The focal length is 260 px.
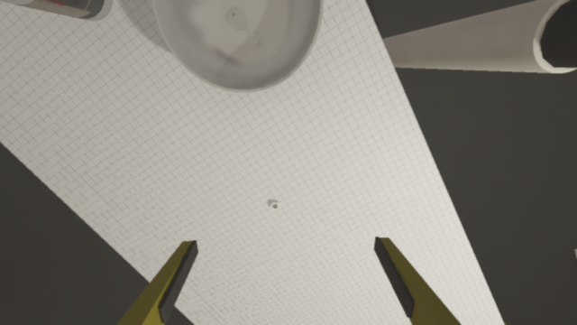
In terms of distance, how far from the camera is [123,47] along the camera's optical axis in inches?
12.60

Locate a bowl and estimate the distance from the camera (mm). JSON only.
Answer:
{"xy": [233, 49], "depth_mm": 317}

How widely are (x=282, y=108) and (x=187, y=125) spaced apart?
0.438 feet

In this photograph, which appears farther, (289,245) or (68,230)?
(68,230)

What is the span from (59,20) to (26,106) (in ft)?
0.422

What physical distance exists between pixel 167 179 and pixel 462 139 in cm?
121.0

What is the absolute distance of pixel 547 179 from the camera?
1205 mm

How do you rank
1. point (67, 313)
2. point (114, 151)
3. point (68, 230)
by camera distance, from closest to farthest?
point (114, 151)
point (68, 230)
point (67, 313)

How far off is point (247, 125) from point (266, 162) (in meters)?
0.061

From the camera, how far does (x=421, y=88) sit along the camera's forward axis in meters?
1.050

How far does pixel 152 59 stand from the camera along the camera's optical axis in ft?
1.068

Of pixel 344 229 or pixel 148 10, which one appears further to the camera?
pixel 344 229

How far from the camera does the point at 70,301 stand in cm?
144.3

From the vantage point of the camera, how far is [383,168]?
1.258ft

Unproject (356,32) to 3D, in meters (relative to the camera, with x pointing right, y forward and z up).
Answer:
(0.084, 0.318, 0.160)

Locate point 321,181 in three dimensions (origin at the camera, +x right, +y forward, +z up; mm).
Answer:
(50, 390, -29)

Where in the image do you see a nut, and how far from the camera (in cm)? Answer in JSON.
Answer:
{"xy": [275, 207], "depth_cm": 40.2}

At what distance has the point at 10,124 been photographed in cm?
35.3

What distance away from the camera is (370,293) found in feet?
1.554
